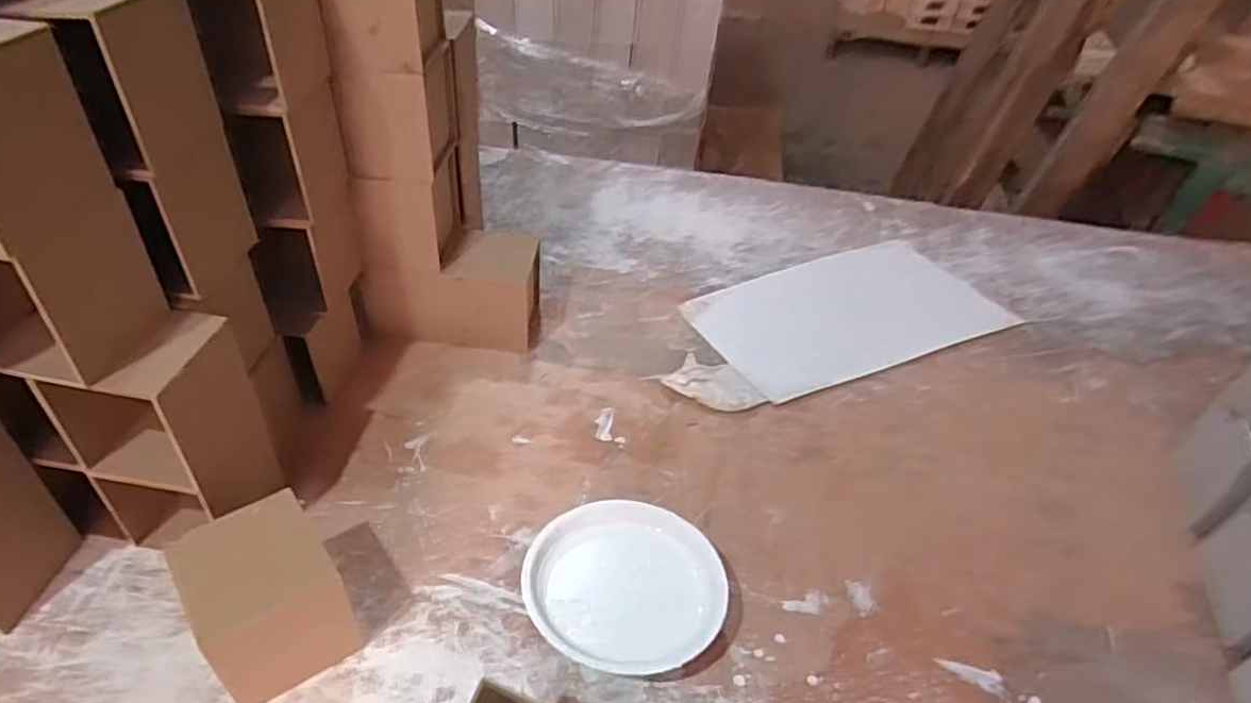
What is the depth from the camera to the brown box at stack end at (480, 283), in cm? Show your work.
Edge pixels: (486, 230), (486, 348)
Physical size across the line of sight: about 15.5 cm
Size in pixels = 348 - 230 = 118 px
Focal length: about 700 px
Depth = focal length * physical size / size in pixels = 700 * 15.5 / 118 = 91.9 cm
